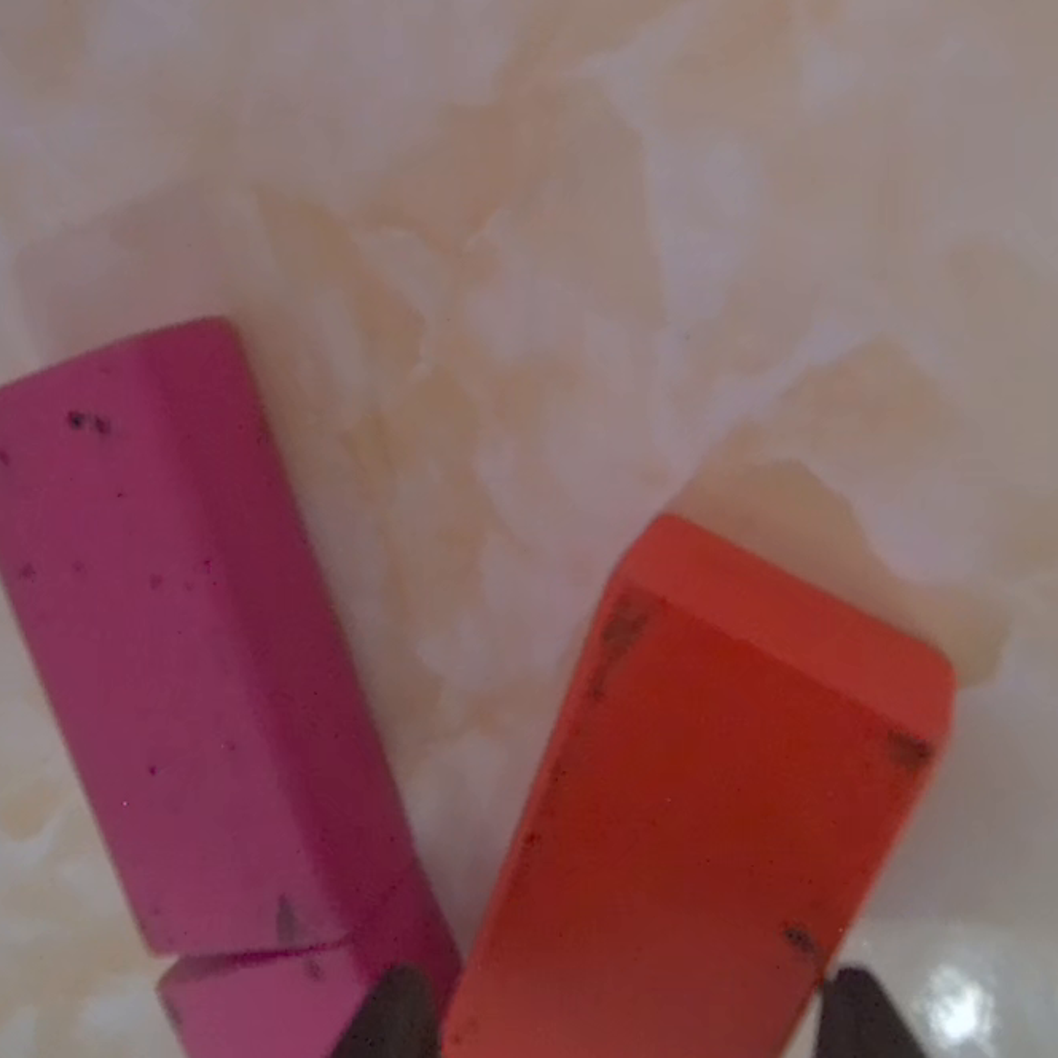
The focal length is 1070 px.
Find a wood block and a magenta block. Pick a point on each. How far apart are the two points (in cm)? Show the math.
Wood block: at (748, 735), depth ≈ 8.7 cm
Magenta block: at (121, 470), depth ≈ 10.3 cm
Difference in the image plane ≈ 6.1 cm
Depth difference = 10.3 - 8.7 = 1.6 cm
Total distance = √(difference in the image plane² + depth difference²) = √(6.1² + 1.6²) = 6.3 cm
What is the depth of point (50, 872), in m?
0.141
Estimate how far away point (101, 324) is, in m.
0.118
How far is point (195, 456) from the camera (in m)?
0.103
